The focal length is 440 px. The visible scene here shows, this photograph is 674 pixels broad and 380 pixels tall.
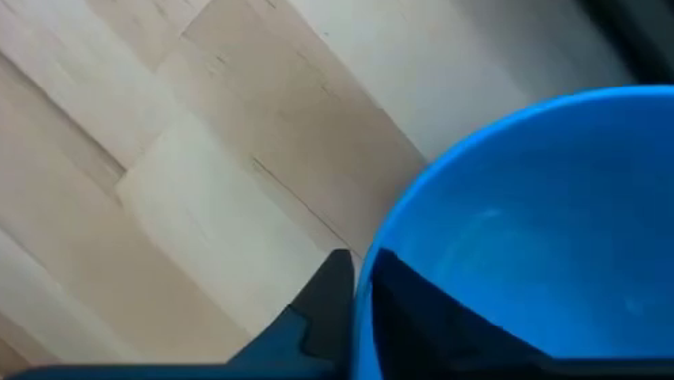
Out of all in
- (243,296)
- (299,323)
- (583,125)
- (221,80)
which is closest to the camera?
(299,323)

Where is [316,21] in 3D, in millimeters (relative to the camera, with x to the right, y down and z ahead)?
(-5, -45, 118)

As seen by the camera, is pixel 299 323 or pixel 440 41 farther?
pixel 440 41

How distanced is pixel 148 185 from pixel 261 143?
0.04 meters

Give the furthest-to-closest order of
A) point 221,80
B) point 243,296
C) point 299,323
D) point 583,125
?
point 243,296
point 221,80
point 583,125
point 299,323

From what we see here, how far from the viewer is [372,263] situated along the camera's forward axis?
0.324ft

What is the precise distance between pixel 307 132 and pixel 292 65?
1.9cm

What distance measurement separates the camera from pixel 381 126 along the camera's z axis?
0.12 m

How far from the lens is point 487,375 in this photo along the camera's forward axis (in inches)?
2.09

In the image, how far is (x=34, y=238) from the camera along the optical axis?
15.3 cm

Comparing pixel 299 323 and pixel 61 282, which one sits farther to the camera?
pixel 61 282

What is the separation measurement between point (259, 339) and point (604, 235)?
11.3 centimetres

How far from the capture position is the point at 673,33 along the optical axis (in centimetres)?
9.7

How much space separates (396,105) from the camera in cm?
12.2

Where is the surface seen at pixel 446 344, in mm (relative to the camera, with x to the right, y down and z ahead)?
(16, 22, 64)

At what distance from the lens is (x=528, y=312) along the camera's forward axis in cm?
14.2

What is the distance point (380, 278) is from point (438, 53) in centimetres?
6.2

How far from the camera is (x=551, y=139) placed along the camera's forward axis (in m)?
0.11

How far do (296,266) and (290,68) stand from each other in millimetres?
61

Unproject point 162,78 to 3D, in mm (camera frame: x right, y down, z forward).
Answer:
(-51, -33, 129)

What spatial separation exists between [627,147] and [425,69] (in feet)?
0.18

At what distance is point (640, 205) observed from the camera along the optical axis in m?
0.12

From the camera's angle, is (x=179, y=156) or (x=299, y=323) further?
(x=179, y=156)
